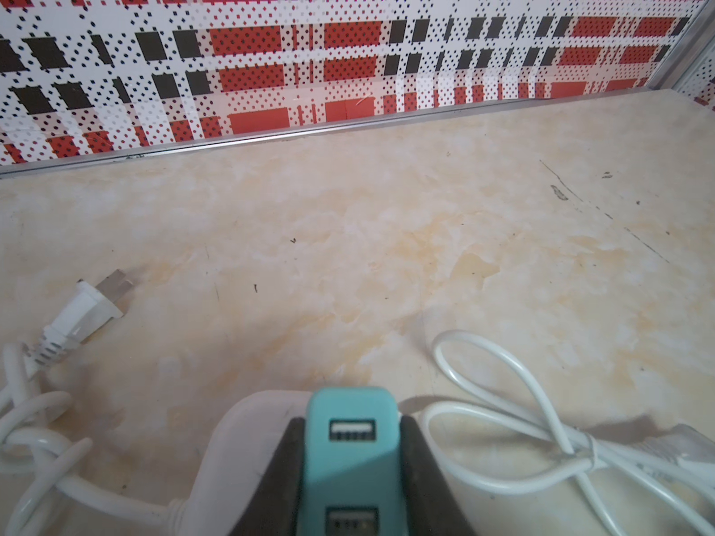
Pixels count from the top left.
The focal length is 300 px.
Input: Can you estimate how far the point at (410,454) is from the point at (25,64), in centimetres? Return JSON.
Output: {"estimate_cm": 39.6}
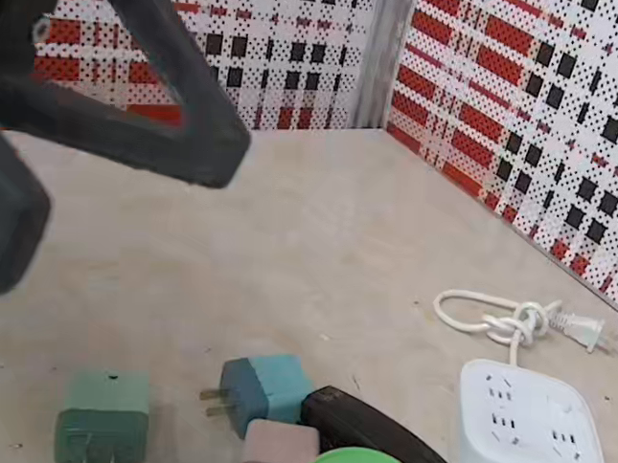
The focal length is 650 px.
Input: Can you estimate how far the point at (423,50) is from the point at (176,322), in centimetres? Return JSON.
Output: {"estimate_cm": 53.9}
